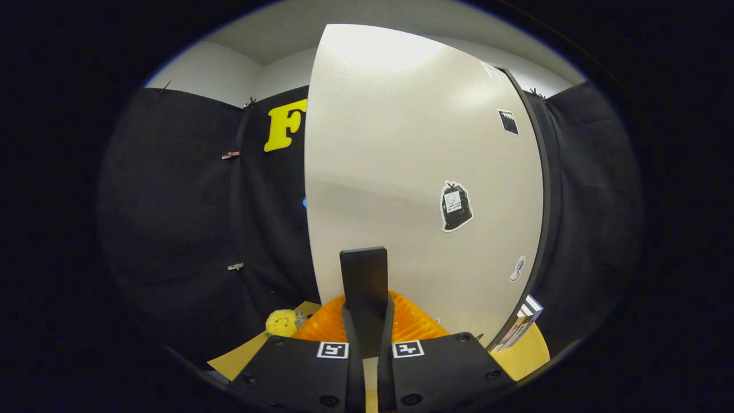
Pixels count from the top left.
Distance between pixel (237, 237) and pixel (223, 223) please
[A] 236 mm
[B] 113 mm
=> B
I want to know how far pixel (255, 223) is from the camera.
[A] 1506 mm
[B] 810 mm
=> B
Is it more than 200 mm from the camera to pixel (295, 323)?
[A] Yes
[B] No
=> A
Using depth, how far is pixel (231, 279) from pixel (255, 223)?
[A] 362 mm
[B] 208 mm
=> A
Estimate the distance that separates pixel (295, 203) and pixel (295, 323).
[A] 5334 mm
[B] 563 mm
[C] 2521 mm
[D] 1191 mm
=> B
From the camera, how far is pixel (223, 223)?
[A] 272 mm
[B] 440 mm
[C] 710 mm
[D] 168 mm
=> C
